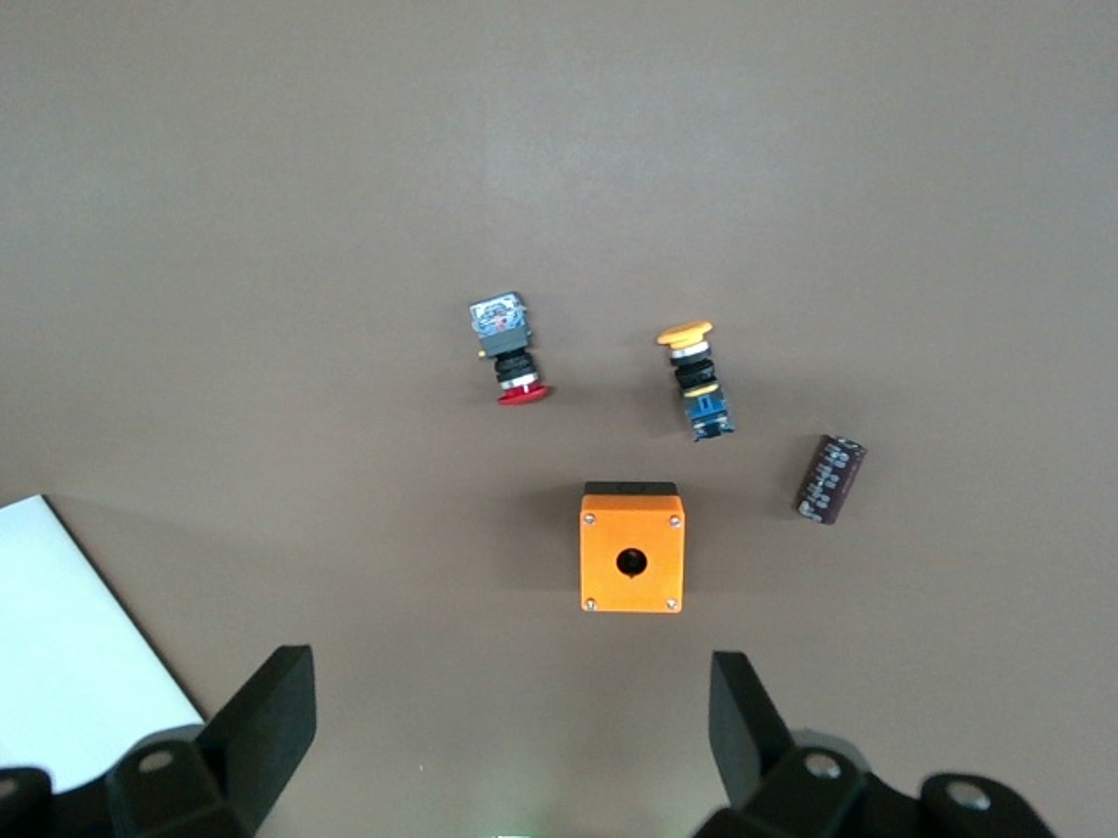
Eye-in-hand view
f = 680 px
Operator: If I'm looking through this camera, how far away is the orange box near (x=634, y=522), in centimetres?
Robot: roughly 47.1 cm
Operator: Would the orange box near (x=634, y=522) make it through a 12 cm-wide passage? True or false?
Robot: true
